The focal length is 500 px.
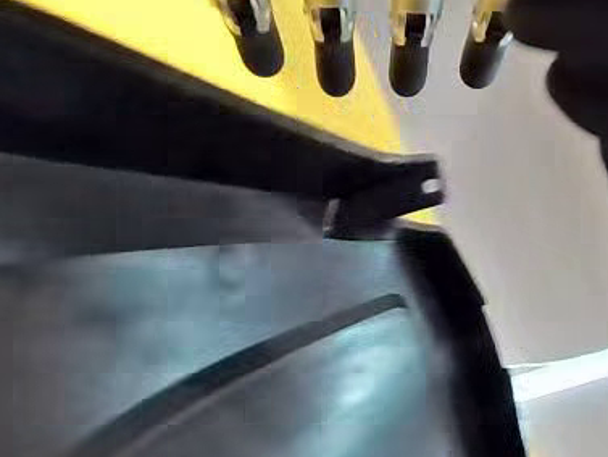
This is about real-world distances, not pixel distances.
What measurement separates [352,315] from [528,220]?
1.792 ft

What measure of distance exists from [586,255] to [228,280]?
59.8 centimetres

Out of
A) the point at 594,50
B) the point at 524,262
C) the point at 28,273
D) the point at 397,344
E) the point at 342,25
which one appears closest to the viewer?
the point at 594,50

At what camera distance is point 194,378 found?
10.6cm

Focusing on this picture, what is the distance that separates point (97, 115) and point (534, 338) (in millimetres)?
655

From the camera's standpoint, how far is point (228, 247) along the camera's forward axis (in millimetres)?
113

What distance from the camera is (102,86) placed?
69 millimetres

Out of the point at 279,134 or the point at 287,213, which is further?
the point at 287,213

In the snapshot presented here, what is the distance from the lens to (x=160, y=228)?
9.9cm

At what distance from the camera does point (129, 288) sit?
0.098m

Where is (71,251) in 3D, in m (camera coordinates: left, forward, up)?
(0.036, 0.087, -0.004)

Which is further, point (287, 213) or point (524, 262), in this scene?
point (524, 262)

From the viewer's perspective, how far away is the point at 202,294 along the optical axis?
108 millimetres

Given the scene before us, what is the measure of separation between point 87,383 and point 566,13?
3.58 inches

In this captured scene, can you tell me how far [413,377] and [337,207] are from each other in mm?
93

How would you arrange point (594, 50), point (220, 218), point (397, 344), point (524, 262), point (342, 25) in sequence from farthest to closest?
point (524, 262)
point (397, 344)
point (342, 25)
point (220, 218)
point (594, 50)

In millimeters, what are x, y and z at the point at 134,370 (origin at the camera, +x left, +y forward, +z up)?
(30, 96, -25)

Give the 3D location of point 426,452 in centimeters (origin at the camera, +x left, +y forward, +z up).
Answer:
(-4.8, 19.4, -8.9)

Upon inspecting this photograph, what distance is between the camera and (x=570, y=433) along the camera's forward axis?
0.603 metres

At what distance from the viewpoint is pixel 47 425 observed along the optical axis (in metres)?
0.085

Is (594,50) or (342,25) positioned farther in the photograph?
(342,25)

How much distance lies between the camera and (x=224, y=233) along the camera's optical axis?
106mm

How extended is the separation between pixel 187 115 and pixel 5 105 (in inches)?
0.87
